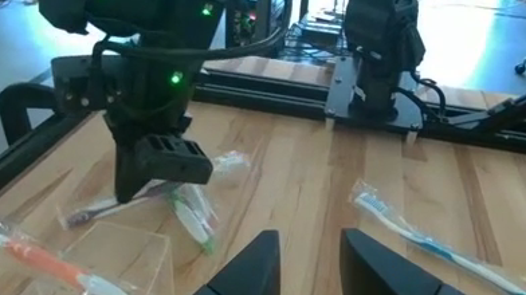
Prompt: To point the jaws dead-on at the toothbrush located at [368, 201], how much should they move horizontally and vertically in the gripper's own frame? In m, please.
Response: right by 0.085 / down by 0.131

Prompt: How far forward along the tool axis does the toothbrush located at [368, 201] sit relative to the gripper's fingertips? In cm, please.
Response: 30.9

